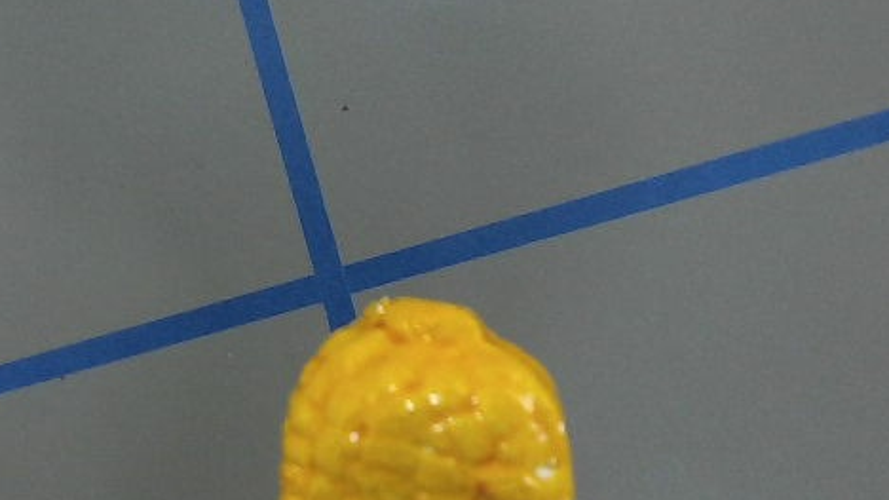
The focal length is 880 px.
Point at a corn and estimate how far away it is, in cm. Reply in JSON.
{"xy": [430, 495], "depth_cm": 13.3}
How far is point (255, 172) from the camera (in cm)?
30.9
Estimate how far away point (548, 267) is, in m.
0.298
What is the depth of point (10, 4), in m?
0.320
